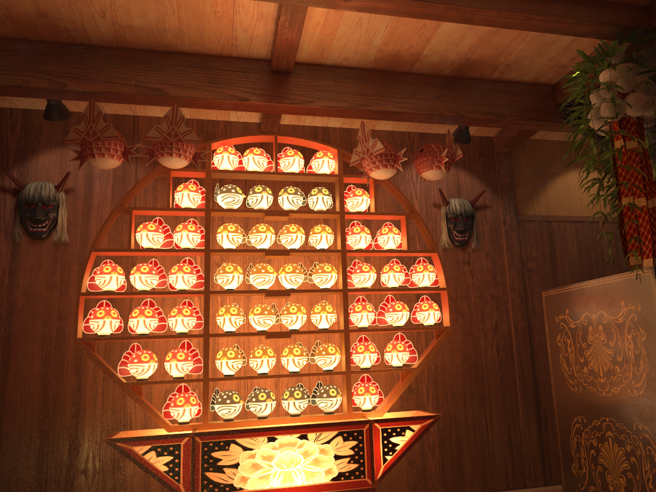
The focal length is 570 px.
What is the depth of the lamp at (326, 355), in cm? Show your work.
Opposite edges: (312, 347), (339, 362)
Real size ≈ 16.5 cm
Size in the image = sqrt((339 - 312)^2 + (362 - 347)^2) = 31 px
Distance = focal length * real size / size in the image = 570 * 16.5 / 31 = 303.4 cm
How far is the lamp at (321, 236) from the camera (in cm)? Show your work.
Opposite edges: (308, 237), (334, 237)
Real size ≈ 14.4 cm
Size in the image = 334 - 308 = 26 px
Distance = focal length * real size / size in the image = 570 * 14.4 / 26 = 315.7 cm
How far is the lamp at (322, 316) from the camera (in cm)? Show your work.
Opposite edges: (314, 306), (331, 325)
Real size ≈ 13.9 cm
Size in the image = sqrt((331 - 314)^2 + (325 - 306)^2) = 25 px
Distance = focal length * real size / size in the image = 570 * 13.9 / 25 = 316.9 cm
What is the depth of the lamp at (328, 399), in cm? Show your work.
Opposite edges: (313, 388), (339, 405)
Real size ≈ 16.5 cm
Size in the image = sqrt((339 - 313)^2 + (405 - 388)^2) = 31 px
Distance = focal length * real size / size in the image = 570 * 16.5 / 31 = 303.4 cm
